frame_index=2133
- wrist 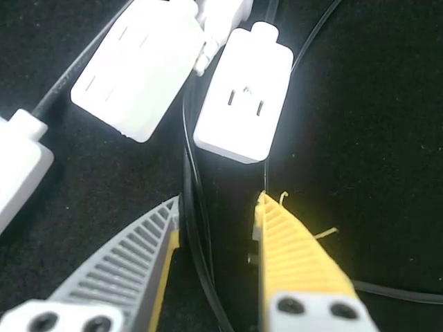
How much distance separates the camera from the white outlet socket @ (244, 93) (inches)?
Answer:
approximately 4.9 inches
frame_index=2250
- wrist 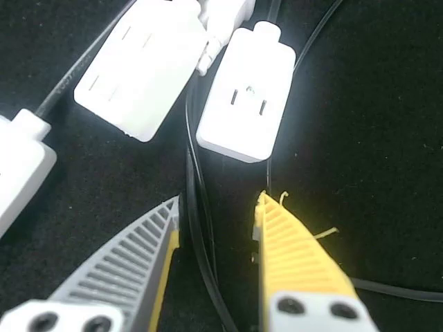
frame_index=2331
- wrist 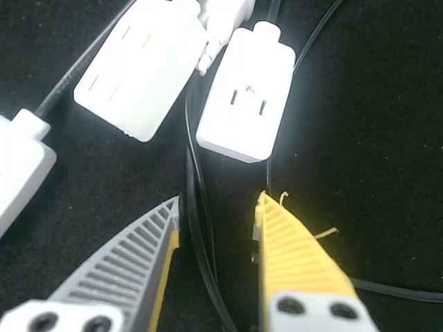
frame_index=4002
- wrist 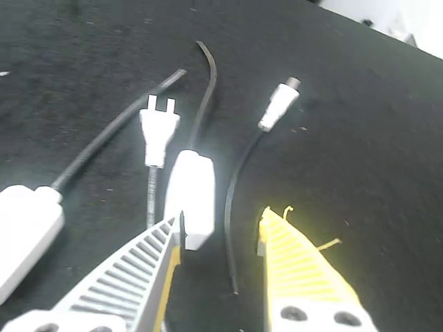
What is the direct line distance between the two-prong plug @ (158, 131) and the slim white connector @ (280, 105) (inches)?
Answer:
approximately 4.2 inches
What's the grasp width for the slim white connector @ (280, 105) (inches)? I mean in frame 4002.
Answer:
approximately 0.7 inches
